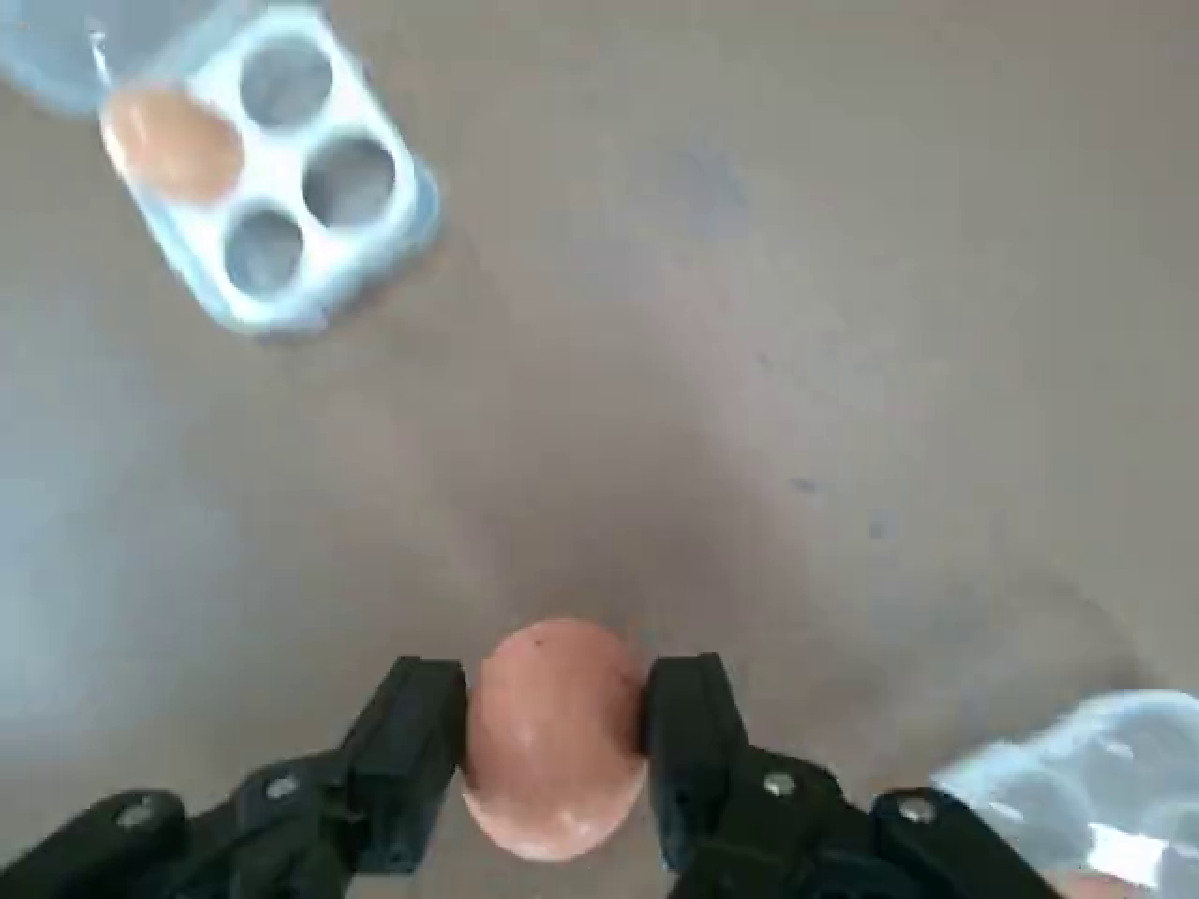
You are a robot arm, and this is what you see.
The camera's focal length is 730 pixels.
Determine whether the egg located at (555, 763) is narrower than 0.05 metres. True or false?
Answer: True
